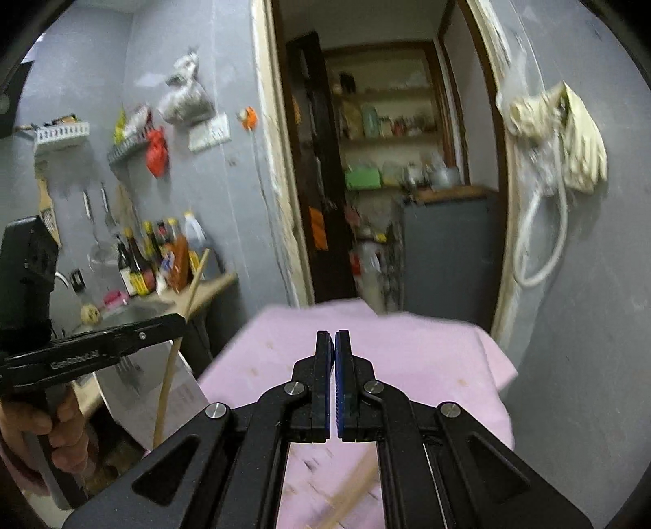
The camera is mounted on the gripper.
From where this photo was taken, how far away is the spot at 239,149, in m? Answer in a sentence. In this image, the depth of the spot at 239,149 is roughly 0.678 metres.
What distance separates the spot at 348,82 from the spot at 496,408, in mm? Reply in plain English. Straight-line distance, the spot at 348,82 to the spot at 496,408: 2087 millimetres.
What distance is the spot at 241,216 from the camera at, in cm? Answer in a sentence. In camera coordinates, the spot at 241,216 has a depth of 77.1 centimetres.
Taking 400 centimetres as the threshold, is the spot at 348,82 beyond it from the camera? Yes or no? No.
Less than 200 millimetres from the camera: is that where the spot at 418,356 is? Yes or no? No.
